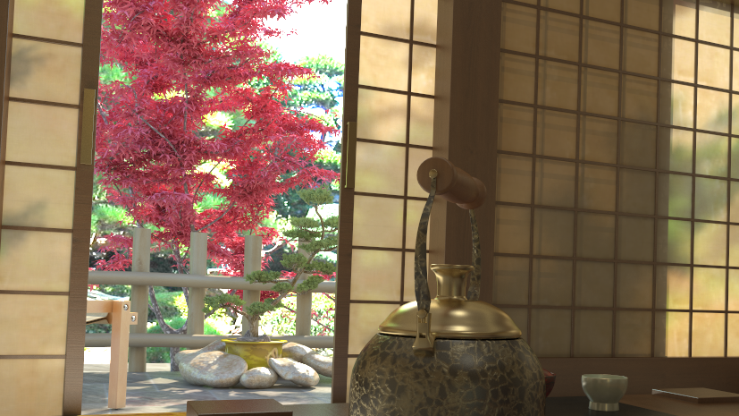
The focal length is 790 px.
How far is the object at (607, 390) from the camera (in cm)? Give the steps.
Edges: (581, 385), (627, 385)
True size ~ 7.3 cm
Size in pixels = 627 - 581 = 46 px
Depth = focal length * true size / size in pixels = 790 * 7.3 / 46 = 125.4 cm
